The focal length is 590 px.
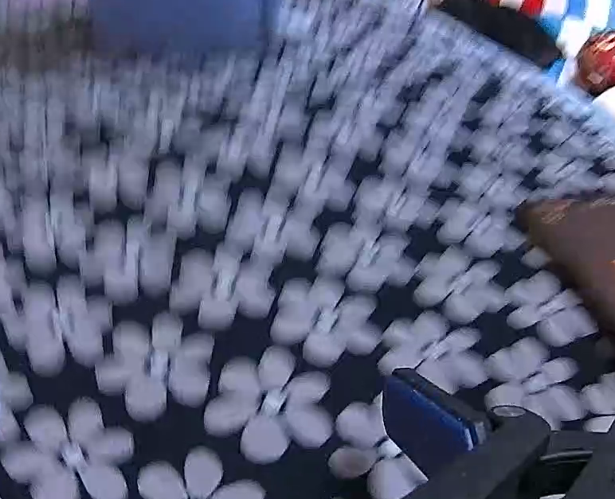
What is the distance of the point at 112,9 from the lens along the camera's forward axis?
386 millimetres

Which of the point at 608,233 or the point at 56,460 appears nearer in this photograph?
the point at 56,460

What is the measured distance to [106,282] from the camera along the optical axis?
20.6 cm

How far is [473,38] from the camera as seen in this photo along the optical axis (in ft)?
1.549

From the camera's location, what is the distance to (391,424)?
126mm

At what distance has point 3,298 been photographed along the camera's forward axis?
19.3 centimetres

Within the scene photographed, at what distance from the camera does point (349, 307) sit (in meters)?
0.208

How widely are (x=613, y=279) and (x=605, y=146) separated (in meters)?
0.144

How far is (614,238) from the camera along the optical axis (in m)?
0.244

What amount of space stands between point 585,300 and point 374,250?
90 millimetres

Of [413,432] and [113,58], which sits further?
[113,58]

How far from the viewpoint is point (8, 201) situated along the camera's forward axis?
0.764ft

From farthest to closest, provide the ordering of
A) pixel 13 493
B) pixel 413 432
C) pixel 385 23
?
pixel 385 23 > pixel 13 493 > pixel 413 432

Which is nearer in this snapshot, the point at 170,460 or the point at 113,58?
the point at 170,460

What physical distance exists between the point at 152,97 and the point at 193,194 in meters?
0.105

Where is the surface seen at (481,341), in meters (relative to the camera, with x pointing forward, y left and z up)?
(0.202, -0.062, -0.032)

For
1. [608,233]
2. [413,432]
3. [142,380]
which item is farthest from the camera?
[608,233]

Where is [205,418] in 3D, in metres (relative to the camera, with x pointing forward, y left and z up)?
(0.165, 0.028, -0.049)

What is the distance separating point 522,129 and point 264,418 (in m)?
0.245

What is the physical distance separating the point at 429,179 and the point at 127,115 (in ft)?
0.520

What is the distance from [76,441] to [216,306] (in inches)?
2.72

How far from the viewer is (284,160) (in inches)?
10.73

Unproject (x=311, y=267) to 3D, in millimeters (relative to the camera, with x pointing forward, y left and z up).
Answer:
(224, -2, -7)
